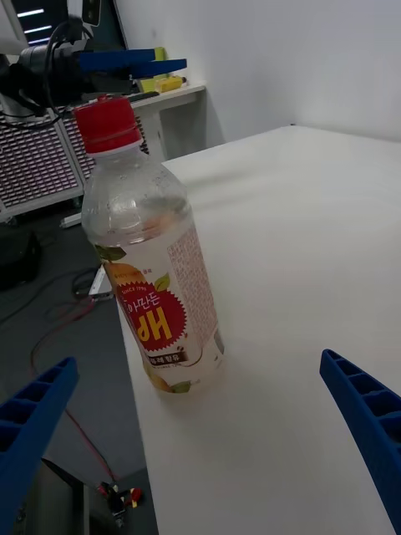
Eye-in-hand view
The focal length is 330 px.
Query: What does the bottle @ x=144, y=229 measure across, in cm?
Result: Approximately 5.9cm.
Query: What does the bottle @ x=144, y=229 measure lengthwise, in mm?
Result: Approximately 192mm.
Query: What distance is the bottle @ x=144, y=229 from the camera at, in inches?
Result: Approximately 7.0in.
